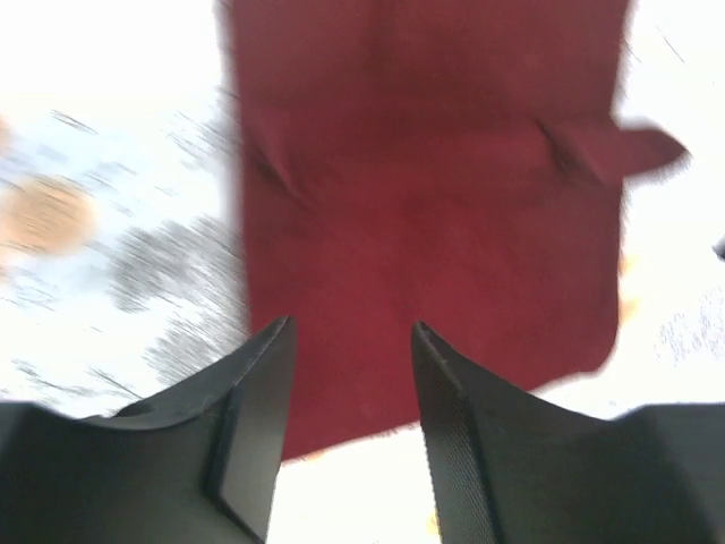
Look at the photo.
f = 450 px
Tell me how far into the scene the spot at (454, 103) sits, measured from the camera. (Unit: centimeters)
22.0
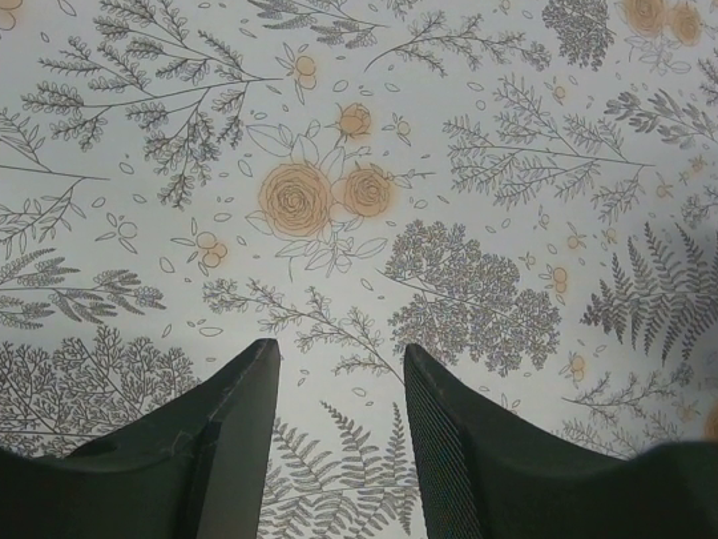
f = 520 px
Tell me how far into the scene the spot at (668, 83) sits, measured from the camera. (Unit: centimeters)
37.8
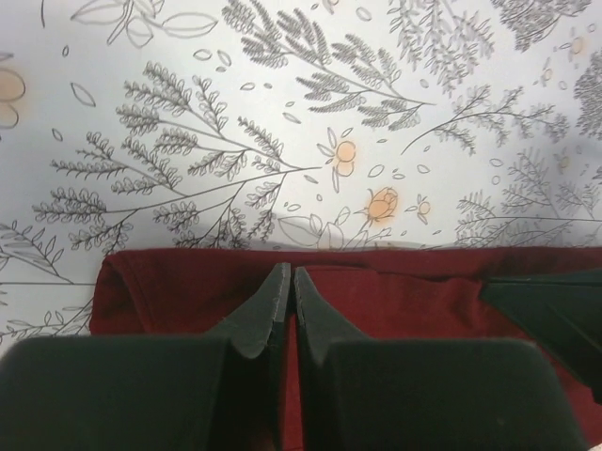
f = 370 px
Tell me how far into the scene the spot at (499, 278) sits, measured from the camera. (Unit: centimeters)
23.0
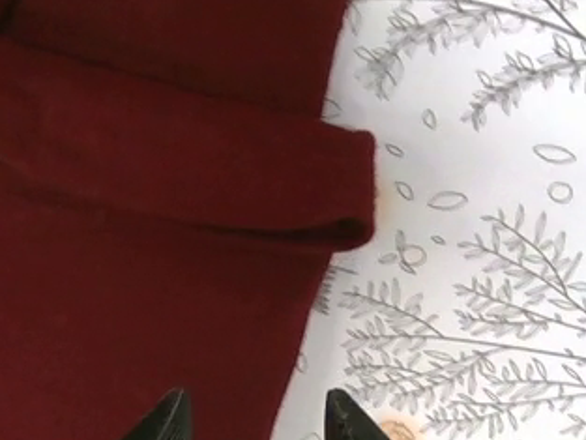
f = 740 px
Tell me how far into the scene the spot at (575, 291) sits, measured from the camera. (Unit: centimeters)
22.1
